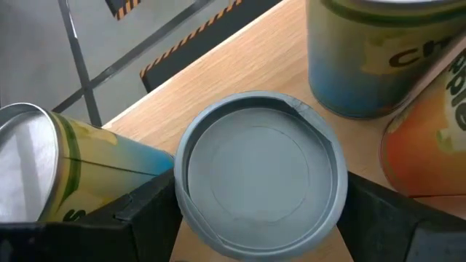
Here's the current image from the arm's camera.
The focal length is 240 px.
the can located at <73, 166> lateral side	Left
